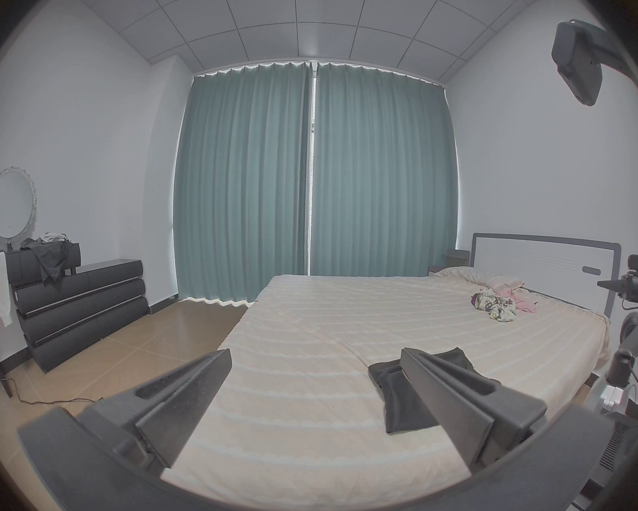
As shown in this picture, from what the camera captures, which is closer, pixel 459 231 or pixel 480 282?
pixel 480 282

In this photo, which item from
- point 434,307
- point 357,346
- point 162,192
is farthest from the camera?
point 162,192

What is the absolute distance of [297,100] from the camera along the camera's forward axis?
1691 mm

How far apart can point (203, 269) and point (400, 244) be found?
219.8 cm

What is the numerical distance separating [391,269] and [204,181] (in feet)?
7.436

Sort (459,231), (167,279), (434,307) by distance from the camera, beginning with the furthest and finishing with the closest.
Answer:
(459,231) > (167,279) > (434,307)

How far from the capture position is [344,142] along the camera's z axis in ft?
5.856

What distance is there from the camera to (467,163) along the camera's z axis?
5.503 ft

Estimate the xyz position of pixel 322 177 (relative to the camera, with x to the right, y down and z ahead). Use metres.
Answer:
(0.032, -0.797, 1.813)

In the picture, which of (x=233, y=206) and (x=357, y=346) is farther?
(x=233, y=206)

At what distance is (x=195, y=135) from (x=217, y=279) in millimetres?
1701

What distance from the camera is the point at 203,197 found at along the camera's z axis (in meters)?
1.762

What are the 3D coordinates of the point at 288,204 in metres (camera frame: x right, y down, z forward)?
(-0.312, -0.516, 1.837)

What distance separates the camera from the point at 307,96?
5.518ft

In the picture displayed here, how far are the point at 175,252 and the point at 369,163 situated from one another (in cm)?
236.9

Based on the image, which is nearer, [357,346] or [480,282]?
[357,346]

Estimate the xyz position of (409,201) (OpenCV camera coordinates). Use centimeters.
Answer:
(99.4, -59.4, 189.4)

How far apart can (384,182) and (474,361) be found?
1827mm

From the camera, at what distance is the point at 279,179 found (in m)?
1.802

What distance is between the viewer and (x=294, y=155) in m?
1.776

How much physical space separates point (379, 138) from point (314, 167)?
31.70 inches

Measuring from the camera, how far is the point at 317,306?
0.876 meters

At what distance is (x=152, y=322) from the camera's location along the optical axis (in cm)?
125.6
